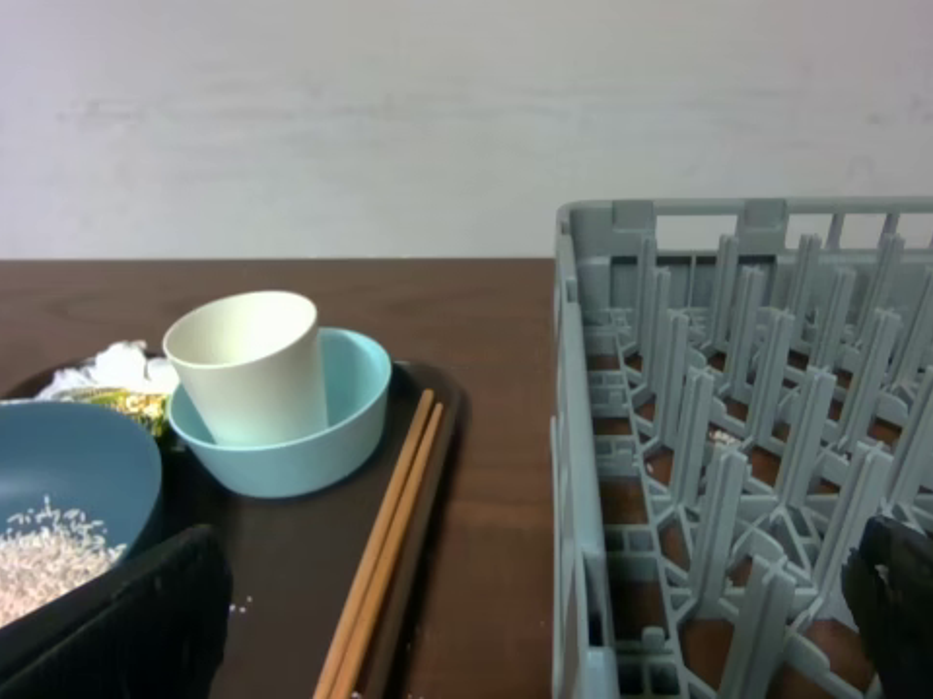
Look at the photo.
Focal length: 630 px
[request] To shove the white cup toward the middle of the image, which side of it do you press on, left or right?
1. right 2. left
[reply] 2
[request] Which direction in the camera image, right or left, would you advise sending the gripper so it ends up farther from the white cup?
1. left 2. right
[reply] 2
